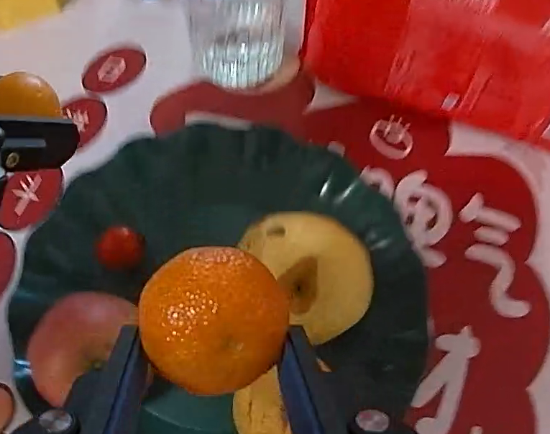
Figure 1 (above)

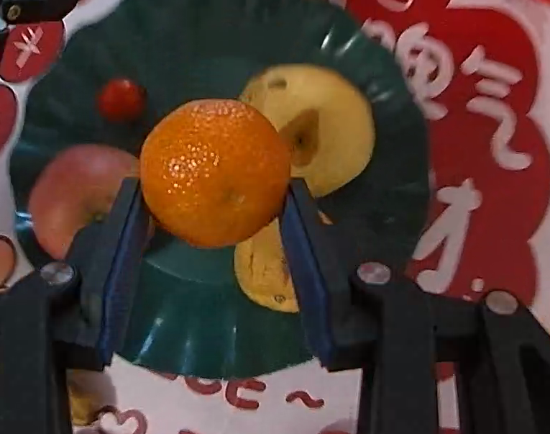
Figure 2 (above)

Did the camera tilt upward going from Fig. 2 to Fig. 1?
Yes

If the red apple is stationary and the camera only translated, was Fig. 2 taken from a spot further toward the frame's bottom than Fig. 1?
Yes

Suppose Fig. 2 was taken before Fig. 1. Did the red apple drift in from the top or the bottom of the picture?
The top

